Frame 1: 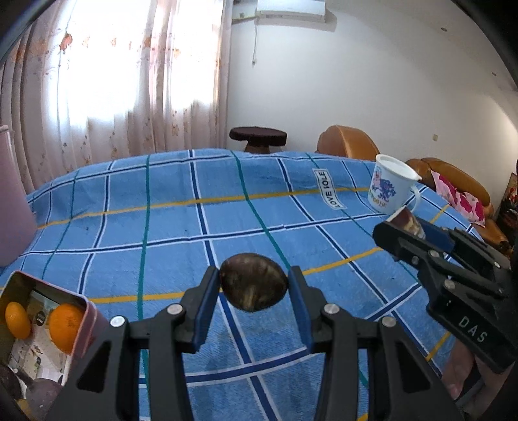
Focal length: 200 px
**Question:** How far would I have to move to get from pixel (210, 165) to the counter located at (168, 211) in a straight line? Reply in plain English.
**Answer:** A straight line from pixel (210, 165) to the counter located at (168, 211) would be 10.2 cm long.

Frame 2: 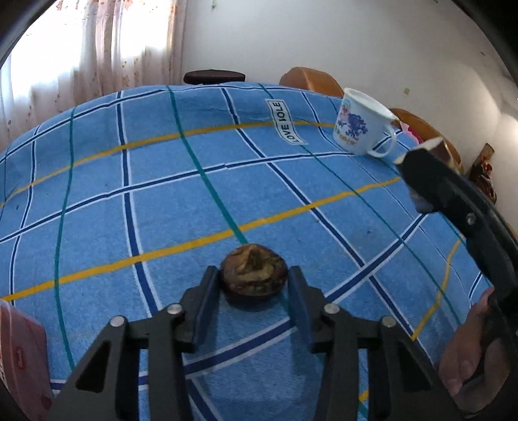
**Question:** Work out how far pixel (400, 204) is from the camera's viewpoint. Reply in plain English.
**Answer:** The z-distance from the camera to pixel (400, 204) is 22.3 cm.

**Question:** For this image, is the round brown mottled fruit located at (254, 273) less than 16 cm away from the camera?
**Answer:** yes

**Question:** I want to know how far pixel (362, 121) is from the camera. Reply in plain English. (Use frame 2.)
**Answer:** Pixel (362, 121) lies at roughly 24.5 cm from the camera.

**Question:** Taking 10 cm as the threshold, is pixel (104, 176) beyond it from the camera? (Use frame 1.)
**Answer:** yes

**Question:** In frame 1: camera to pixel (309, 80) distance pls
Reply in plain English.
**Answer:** Relative to the camera, pixel (309, 80) sits at a depth of 181.4 cm.

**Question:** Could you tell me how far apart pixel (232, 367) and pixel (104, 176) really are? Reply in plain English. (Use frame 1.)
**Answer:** The distance of pixel (232, 367) from pixel (104, 176) is about 33.6 cm.

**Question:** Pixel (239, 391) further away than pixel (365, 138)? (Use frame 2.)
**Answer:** no

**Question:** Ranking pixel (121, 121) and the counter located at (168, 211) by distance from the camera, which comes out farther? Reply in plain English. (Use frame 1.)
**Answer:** As for pixel (121, 121) and the counter located at (168, 211), the farther away is pixel (121, 121).

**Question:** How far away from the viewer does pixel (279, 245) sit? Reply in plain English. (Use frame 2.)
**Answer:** The depth of pixel (279, 245) is 14.7 cm.

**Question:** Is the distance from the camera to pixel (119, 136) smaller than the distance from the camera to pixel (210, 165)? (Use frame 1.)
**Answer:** no

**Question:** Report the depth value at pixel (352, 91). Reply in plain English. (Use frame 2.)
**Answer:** From where the picture was taken, pixel (352, 91) is about 25.4 cm away.

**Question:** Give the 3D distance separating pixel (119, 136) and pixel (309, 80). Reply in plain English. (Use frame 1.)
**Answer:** Pixel (119, 136) and pixel (309, 80) are 205.9 cm apart.

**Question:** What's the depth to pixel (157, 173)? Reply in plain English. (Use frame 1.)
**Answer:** Pixel (157, 173) lies at roughly 28.8 cm from the camera.

